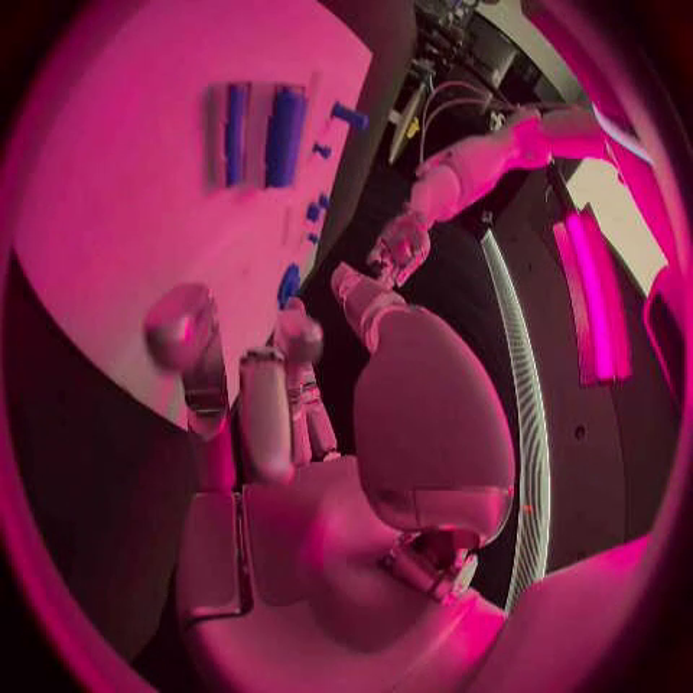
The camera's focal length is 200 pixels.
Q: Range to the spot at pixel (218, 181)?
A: I'd say 9.8 cm.
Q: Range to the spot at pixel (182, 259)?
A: I'd say 9.9 cm.
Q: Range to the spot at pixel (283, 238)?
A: I'd say 24.3 cm.
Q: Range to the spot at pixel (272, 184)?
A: I'd say 12.7 cm.
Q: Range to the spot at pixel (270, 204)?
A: I'd say 17.3 cm.
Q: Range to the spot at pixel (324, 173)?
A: I'd say 25.7 cm.
